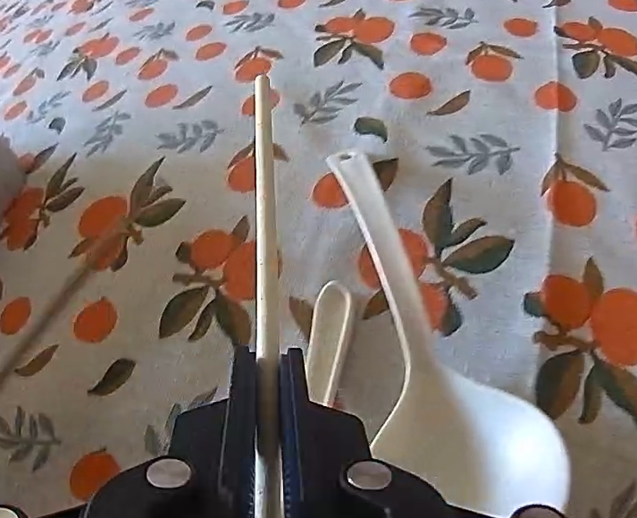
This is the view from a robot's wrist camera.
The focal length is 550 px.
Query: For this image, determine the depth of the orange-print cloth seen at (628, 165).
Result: 196 millimeters
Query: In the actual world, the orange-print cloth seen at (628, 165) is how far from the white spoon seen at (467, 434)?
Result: 129 millimeters
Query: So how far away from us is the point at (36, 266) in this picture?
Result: 241 millimeters
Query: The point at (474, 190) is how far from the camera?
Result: 207 millimeters
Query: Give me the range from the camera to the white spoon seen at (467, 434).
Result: 148 millimeters
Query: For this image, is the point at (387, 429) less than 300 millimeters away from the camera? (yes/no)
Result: yes
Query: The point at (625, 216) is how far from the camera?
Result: 183 millimeters
